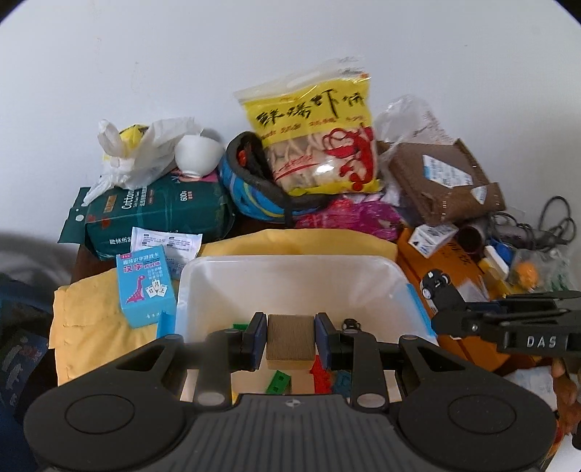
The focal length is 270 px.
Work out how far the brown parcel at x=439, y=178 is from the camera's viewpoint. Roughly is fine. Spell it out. four hundred seventy-seven millimetres
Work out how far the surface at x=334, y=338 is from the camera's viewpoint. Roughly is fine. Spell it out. one hundred nine millimetres
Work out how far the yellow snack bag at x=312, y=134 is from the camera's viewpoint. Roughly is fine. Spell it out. four hundred eighty-three millimetres
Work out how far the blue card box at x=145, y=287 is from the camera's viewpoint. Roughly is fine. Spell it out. three hundred forty-one millimetres
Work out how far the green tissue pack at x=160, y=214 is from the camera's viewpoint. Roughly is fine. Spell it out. four hundred twenty-five millimetres
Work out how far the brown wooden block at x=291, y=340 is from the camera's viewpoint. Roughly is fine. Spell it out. one hundred thirty-five millimetres
